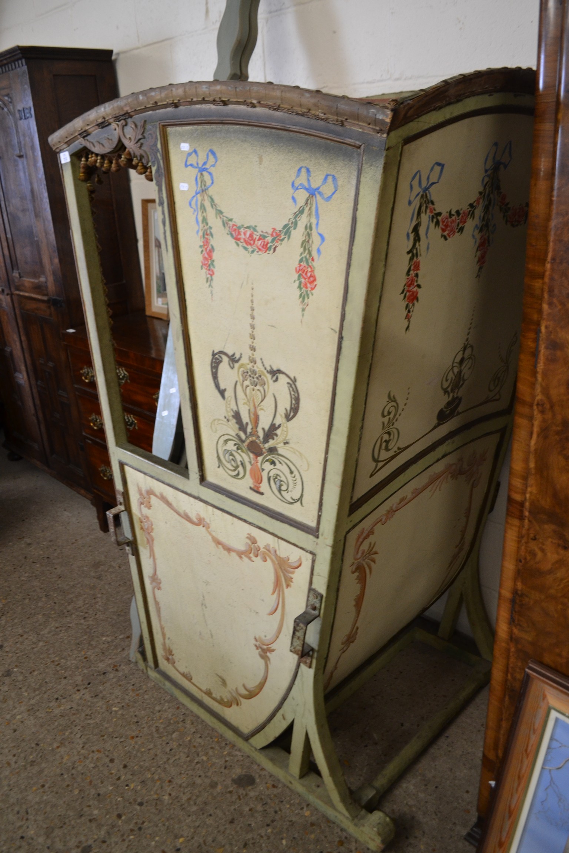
<question>From this photo, how wide is the metal door latch at pixel x=307, y=629?</question>
<answer>About 0.2 feet.</answer>
<question>What depth would a depth sensor at the camera report for the metal door latch at pixel x=307, y=629?</question>
<answer>About 5.5 feet.</answer>
<question>How long is the metal door latch at pixel x=307, y=629 from one end to the other?</question>
<answer>About 0.5 feet.</answer>
<question>Please determine how far apart the painted wooden panel at pixel x=263, y=301 and the metal door latch at pixel x=307, y=629 are.</question>
<answer>About 2.3 feet.</answer>
<question>What length does the painted wooden panel at pixel x=263, y=301 have?</question>
<answer>About 2.4 feet.</answer>
<question>How far from the camera would you say the painted wooden panel at pixel x=263, y=301 is?</question>
<answer>About 5.0 feet.</answer>
